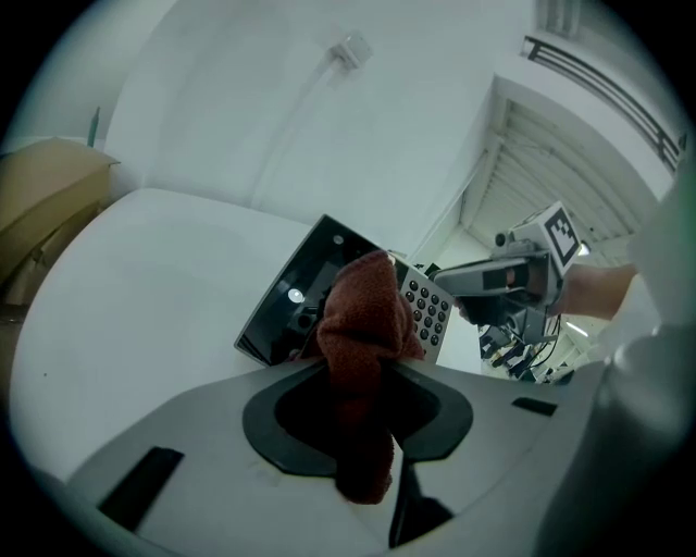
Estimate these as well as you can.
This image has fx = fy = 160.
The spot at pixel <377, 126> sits 45 centimeters from the camera.
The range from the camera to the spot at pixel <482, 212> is 314 centimeters.
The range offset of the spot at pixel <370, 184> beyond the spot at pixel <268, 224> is 29 centimeters.
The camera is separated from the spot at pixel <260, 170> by 33 centimeters.
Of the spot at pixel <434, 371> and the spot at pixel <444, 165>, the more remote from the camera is the spot at pixel <444, 165>.
